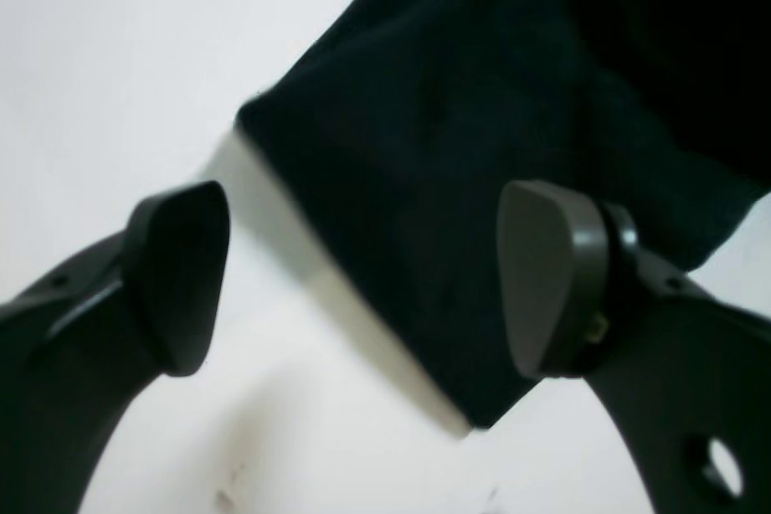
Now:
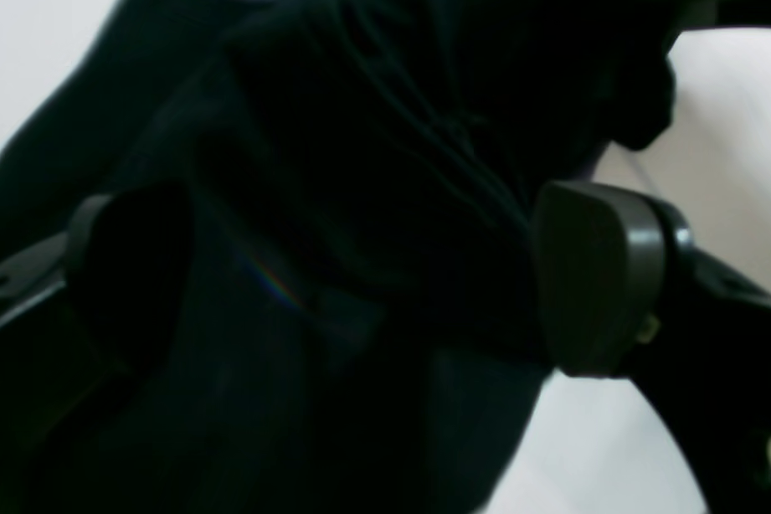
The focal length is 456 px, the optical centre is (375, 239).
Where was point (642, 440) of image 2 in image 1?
out of view
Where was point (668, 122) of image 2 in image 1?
out of view
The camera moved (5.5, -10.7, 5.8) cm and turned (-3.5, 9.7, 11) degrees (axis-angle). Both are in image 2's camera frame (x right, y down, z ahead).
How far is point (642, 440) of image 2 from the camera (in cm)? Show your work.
In image 1: out of view, so can't triangulate
Estimated depth ≈ 20.2 cm
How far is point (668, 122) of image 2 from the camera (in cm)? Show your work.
In image 1: out of view, so can't triangulate
Estimated depth ≈ 16.7 cm
